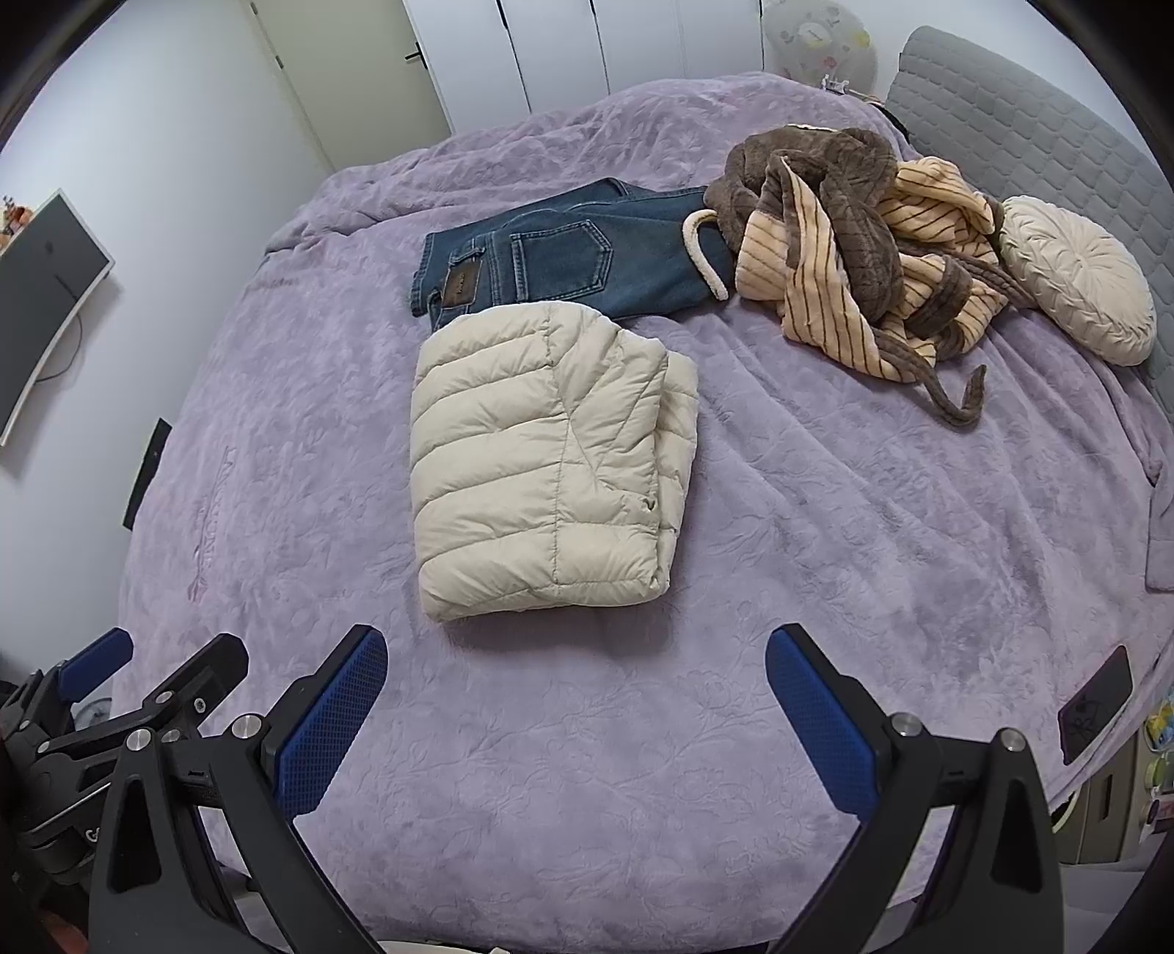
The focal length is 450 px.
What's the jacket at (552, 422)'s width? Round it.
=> 25 cm, roughly.
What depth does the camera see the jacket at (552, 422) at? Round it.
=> 36 cm or so.
